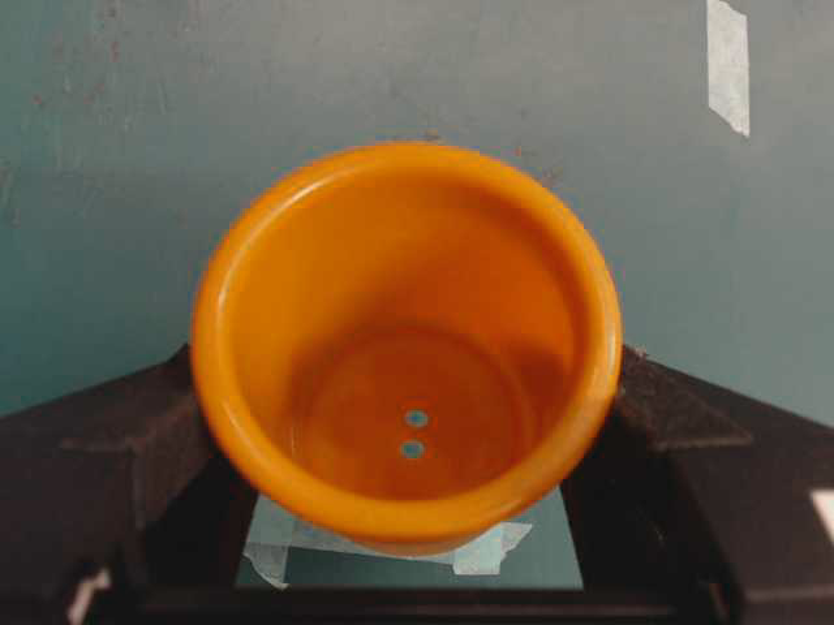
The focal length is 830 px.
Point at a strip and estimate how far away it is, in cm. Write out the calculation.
Pixel: (729, 67)
Opposite edges: (707, 69), (750, 69)
Size in the image = 750 - 707 = 43 px
Real size ~ 1.3 cm
Depth = focal length * real size / size in the image = 830 * 1.3 / 43 = 25.1 cm
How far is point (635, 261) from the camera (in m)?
0.230
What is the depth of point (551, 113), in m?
0.238
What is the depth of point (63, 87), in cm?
23.6
